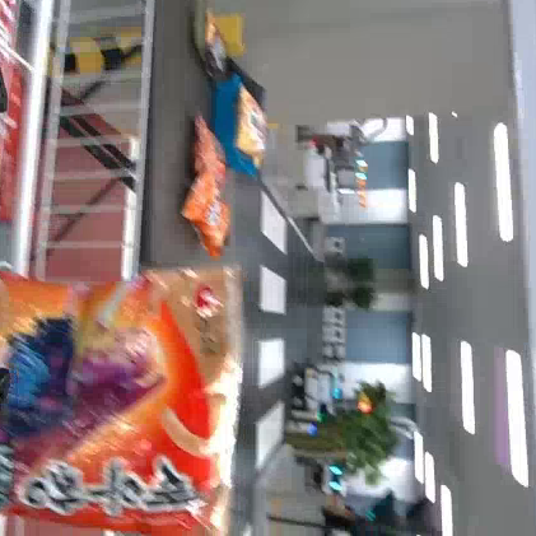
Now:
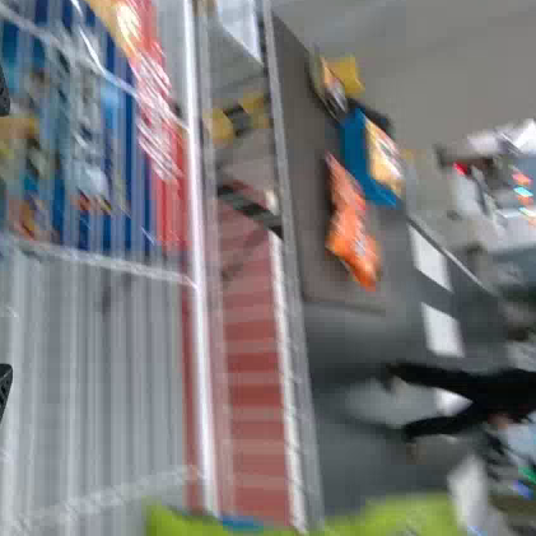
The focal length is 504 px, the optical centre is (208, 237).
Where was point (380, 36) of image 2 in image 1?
[268, 1]
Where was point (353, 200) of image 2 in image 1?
[214, 166]
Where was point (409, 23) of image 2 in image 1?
out of view
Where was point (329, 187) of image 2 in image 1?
[193, 151]
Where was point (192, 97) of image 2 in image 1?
[44, 29]
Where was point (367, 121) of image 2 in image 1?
[241, 86]
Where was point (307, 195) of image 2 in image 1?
[169, 154]
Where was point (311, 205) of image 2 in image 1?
[171, 165]
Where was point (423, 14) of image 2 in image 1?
out of view
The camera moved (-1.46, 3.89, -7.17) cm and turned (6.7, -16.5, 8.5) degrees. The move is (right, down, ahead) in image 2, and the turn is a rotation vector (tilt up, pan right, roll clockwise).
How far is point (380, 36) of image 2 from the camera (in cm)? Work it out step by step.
In image 1: (268, 1)
Lens distortion: small
Without the rotation = (268, 1) rotated by (-6.7, 16.5, -8.5) degrees = (384, 39)
Shift in x = 384 - 380 = 4 px, too small to triangulate
Depth: about 163.4 cm
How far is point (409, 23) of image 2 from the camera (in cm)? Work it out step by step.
In image 1: out of view, so can't triangulate
Depth: about 158.0 cm
